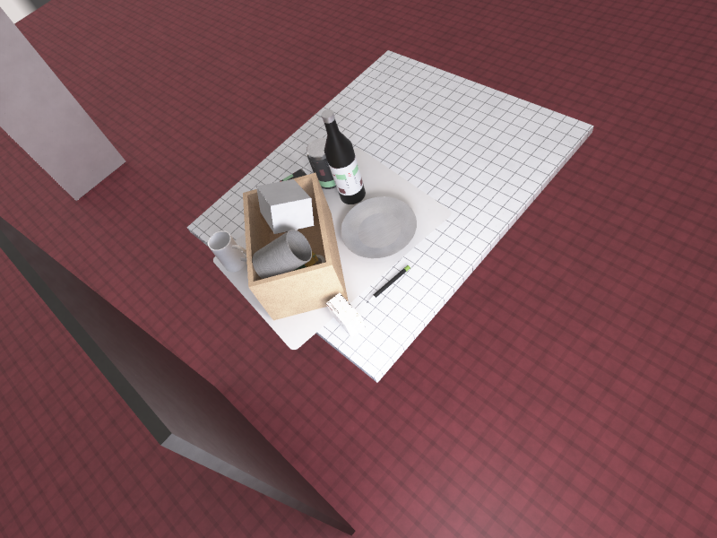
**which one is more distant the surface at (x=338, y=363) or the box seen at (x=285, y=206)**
surface at (x=338, y=363)

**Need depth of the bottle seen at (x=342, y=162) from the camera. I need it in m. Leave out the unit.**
1.32

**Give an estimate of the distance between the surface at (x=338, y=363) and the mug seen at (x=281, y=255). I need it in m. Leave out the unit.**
0.98

